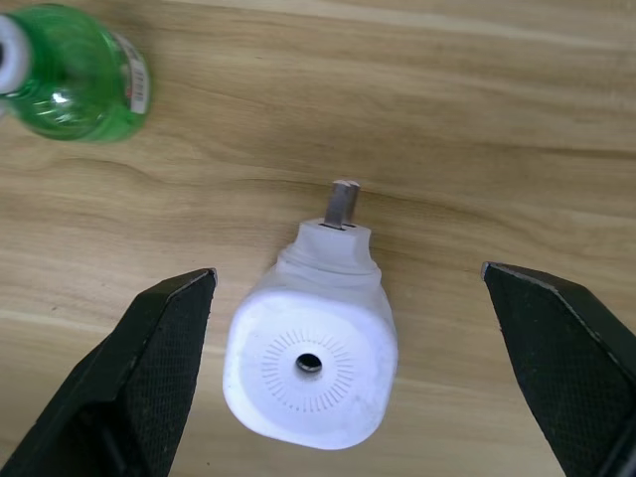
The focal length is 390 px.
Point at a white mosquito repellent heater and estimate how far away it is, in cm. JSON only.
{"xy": [312, 353], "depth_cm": 11.3}
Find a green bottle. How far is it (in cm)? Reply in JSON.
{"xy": [74, 79], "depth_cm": 11.7}
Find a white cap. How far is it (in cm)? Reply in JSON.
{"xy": [14, 42], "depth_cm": 10.0}
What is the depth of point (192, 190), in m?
0.160
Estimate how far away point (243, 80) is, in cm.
14.8
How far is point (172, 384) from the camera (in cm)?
7.3
